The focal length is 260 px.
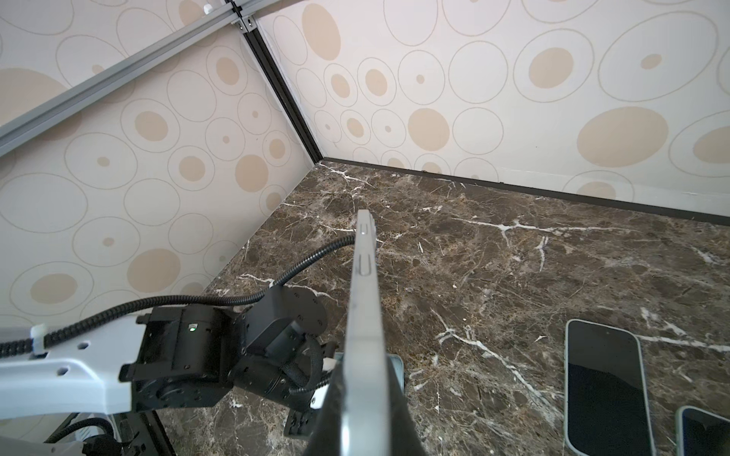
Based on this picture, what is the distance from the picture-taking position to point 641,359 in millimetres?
313

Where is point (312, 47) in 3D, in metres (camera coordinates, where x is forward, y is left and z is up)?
(0.614, 0.128, 0.402)

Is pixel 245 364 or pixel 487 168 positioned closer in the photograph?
pixel 245 364

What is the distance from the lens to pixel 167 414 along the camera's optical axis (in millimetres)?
486

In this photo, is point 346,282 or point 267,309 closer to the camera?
point 267,309

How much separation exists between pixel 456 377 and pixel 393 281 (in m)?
0.185

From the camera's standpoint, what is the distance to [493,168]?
0.576m

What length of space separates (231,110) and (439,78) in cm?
53.5

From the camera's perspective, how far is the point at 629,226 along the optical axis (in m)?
0.417

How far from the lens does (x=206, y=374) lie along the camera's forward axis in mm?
227

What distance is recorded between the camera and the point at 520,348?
0.367 metres

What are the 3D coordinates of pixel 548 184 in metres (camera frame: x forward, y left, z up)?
(0.528, -0.380, 0.080)

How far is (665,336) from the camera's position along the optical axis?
32.6 cm

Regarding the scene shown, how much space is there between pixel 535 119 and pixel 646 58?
144 mm

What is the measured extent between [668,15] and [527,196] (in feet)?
0.921

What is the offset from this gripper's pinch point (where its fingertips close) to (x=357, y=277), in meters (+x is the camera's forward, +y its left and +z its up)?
(0.009, 0.002, 0.031)

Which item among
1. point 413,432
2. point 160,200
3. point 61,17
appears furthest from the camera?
point 160,200

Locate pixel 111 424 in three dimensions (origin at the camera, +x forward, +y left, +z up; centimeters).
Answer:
(48.0, 47.8, -35.0)

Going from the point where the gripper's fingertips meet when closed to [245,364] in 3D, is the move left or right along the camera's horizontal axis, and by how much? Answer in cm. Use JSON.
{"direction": "left", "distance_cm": 11.9}

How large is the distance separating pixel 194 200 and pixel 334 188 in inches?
14.45

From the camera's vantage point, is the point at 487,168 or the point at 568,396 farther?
the point at 487,168

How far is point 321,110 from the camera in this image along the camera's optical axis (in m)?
0.753

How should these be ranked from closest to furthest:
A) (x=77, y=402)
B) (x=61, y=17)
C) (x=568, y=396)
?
(x=77, y=402), (x=568, y=396), (x=61, y=17)

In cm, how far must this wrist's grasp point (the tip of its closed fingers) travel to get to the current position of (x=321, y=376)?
22.3

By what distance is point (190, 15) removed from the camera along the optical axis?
56.9 cm

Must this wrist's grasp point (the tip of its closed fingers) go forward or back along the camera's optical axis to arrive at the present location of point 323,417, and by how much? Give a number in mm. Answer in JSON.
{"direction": "back", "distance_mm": 29}

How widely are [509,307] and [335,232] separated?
0.394 metres
